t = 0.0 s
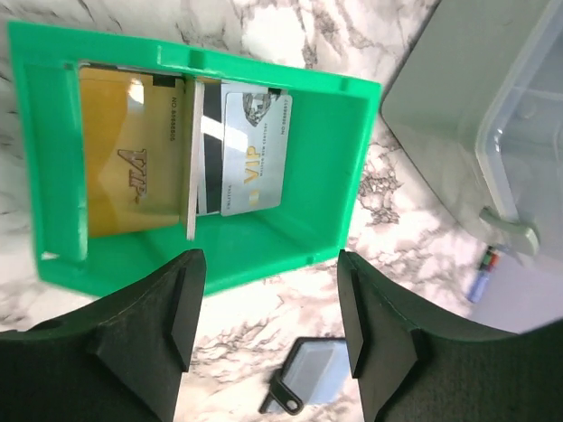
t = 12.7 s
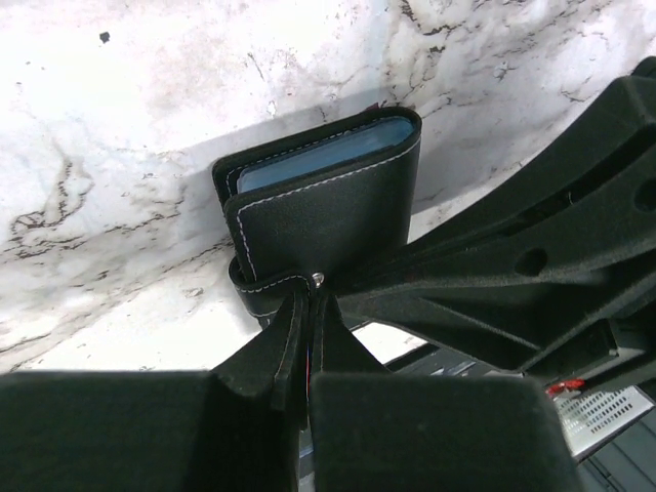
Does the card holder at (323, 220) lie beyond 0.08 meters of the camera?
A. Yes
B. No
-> A. Yes
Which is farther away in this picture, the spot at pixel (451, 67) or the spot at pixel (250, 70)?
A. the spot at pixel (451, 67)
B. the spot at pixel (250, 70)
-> A. the spot at pixel (451, 67)
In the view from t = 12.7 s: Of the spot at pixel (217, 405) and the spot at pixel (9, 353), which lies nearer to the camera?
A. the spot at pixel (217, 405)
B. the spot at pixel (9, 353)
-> A. the spot at pixel (217, 405)
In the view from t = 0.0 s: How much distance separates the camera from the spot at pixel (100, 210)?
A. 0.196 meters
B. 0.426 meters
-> A. 0.196 meters
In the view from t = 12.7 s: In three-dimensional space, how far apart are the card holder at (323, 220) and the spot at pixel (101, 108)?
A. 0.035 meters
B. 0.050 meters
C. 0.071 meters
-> C. 0.071 meters
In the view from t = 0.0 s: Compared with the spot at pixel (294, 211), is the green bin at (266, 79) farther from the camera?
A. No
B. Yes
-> A. No
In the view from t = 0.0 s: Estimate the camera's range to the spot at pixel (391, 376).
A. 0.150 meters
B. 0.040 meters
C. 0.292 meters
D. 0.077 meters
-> D. 0.077 meters
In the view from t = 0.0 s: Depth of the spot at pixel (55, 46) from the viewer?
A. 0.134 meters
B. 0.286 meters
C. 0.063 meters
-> A. 0.134 meters
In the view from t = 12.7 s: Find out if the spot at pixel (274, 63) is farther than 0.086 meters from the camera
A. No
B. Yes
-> B. Yes
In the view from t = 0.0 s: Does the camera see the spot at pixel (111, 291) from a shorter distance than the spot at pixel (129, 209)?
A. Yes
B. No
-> A. Yes
